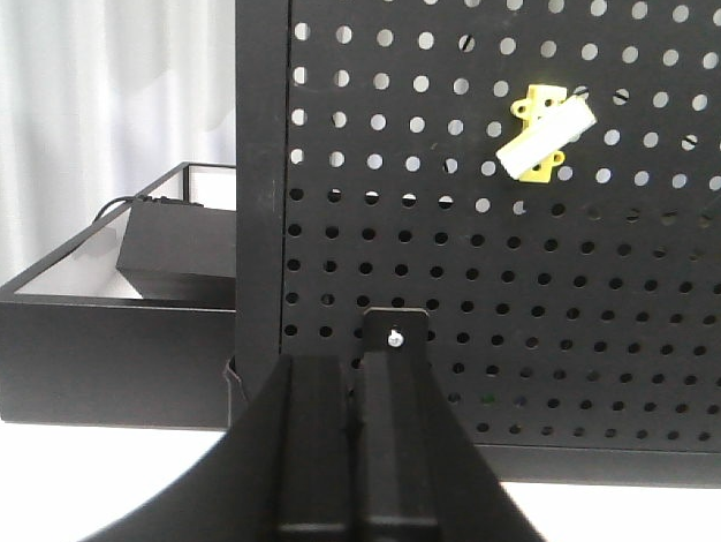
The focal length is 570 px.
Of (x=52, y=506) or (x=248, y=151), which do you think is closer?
(x=248, y=151)

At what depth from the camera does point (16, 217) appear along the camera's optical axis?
0.913m

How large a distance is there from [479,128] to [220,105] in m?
0.736

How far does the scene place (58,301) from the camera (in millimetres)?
285

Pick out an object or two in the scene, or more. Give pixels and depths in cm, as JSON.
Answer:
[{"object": "black box", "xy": [180, 245], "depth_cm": 29.7}, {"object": "white tabletop", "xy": [66, 481], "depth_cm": 27.7}, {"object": "black tray", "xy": [111, 343], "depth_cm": 28.9}, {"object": "yellow-and-white knob", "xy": [547, 137], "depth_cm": 21.2}]

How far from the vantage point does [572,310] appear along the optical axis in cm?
26.4

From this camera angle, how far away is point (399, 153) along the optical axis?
230 mm

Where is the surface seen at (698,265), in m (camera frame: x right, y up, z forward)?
(0.147, 0.002, 0.251)

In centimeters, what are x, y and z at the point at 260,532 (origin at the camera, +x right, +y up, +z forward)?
(-1.1, -2.7, 6.1)

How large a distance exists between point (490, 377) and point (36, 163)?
0.895 metres

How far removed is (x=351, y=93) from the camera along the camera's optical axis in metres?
0.221

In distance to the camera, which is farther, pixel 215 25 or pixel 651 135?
pixel 215 25

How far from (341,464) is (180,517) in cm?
2.3

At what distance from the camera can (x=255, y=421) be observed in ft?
0.283

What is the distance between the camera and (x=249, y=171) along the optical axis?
229 mm

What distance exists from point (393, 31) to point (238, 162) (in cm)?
7.9

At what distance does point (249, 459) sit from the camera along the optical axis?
7.6cm

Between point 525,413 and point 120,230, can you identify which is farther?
point 120,230
